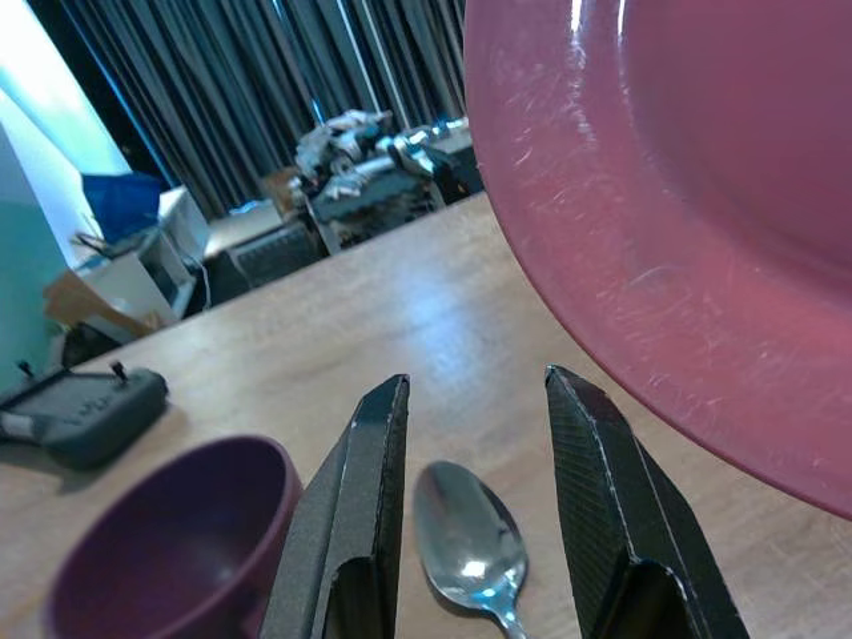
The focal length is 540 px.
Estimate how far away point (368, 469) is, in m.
0.077
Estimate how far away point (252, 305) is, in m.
0.571
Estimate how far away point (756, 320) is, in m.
0.110
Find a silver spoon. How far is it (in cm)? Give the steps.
Position in the image: (466, 546)
Edge pixels: (417, 549), (526, 549)
Size in the image = 526 - 417 = 109 px
True size: about 4.4 cm
Depth = focal length * true size / size in the image = 540 * 4.4 / 109 = 21.8 cm
